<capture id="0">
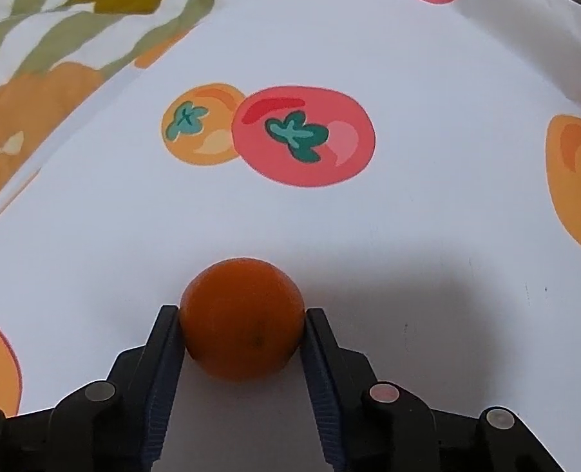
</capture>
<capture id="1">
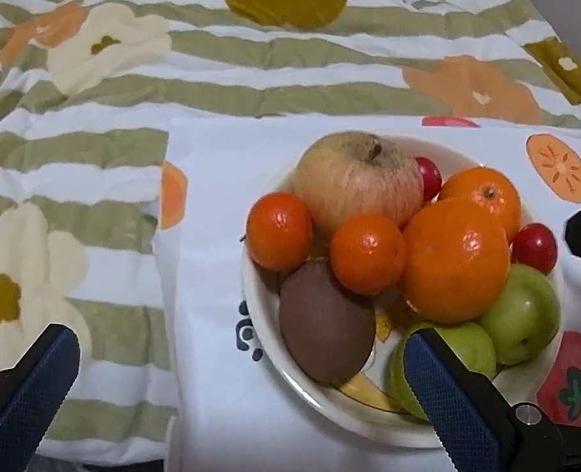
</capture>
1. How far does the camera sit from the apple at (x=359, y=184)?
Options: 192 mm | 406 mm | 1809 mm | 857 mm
192 mm
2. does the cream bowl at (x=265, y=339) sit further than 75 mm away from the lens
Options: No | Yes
Yes
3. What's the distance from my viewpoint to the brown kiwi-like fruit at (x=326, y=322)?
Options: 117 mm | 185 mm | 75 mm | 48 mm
185 mm
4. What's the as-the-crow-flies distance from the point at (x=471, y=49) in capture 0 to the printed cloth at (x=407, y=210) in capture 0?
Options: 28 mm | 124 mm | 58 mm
124 mm
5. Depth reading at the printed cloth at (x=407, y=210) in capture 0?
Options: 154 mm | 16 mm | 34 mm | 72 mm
154 mm
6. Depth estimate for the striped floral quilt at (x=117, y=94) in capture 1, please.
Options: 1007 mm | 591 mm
591 mm
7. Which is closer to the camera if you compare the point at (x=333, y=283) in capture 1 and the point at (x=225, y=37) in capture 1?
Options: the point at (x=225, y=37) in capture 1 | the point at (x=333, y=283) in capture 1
the point at (x=333, y=283) in capture 1
